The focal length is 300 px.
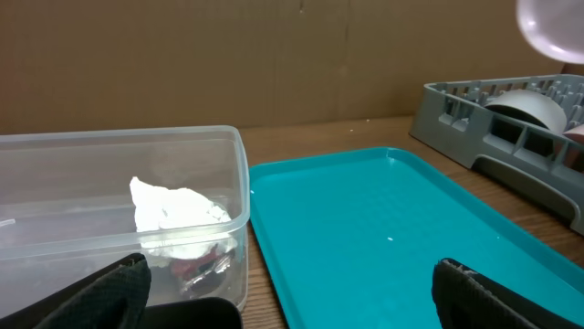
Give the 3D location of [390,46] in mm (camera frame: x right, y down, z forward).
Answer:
(203, -250, 619)

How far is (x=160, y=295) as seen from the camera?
0.226 m

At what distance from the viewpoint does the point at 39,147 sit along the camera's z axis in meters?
0.319

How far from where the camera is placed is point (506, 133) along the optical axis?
0.458 metres

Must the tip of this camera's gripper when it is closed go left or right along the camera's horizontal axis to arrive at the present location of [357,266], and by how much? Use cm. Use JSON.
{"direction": "right", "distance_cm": 6.8}

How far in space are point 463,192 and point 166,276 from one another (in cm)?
39.2

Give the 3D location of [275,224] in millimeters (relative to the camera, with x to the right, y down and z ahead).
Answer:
(-22, 72, 363)

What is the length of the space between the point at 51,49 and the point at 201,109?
24.5 centimetres

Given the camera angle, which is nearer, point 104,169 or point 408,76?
point 104,169

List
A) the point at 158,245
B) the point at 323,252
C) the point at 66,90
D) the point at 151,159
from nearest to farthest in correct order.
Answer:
the point at 158,245
the point at 323,252
the point at 151,159
the point at 66,90

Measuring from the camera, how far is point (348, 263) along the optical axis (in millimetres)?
314

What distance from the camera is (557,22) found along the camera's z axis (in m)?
0.398

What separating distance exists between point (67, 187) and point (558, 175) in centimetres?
61.6

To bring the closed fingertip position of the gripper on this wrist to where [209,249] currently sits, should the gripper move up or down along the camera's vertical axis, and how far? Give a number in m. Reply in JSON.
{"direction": "down", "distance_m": 0.028}

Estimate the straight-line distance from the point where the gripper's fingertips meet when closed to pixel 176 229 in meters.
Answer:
0.134

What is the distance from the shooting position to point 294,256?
1.051 ft

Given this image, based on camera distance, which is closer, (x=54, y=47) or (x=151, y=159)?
(x=151, y=159)

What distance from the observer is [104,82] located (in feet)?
1.673

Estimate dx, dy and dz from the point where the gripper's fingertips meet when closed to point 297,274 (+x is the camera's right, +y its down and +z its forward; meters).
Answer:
(0.005, 0.077, 0.205)

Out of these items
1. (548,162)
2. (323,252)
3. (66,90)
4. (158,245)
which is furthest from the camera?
(66,90)

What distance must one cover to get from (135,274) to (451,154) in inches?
22.44

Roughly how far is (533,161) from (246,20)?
50.1cm

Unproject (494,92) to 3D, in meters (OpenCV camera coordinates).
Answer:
(0.442, -0.160, 0.646)

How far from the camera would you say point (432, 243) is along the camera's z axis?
0.344 meters

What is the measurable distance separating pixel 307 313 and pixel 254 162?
0.282 meters

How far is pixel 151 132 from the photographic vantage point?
33.9 cm

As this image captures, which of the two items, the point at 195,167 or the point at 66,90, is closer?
the point at 195,167
